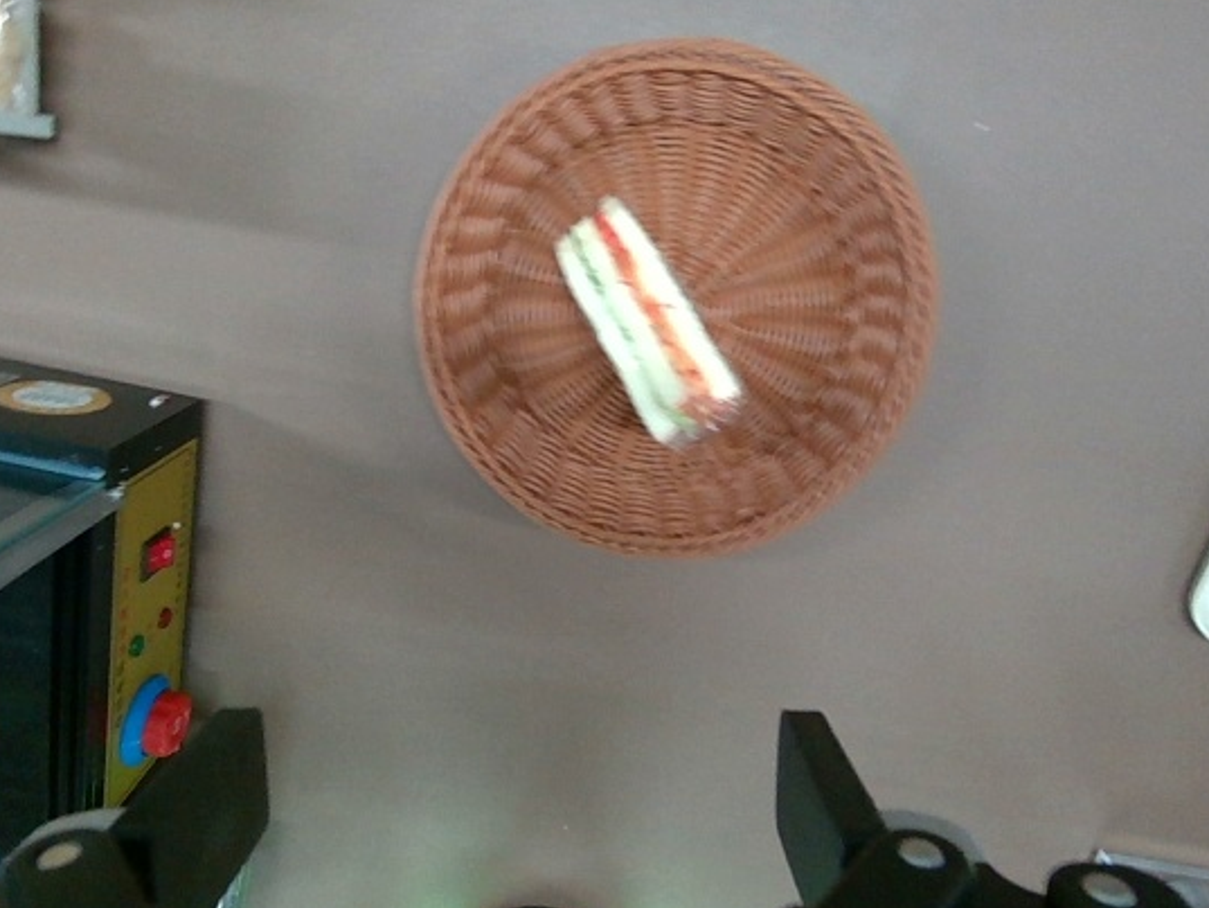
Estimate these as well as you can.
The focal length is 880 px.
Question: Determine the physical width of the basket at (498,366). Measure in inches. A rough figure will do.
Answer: Roughly 11 in.

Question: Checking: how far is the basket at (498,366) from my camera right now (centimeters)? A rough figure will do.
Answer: Roughly 55 cm.

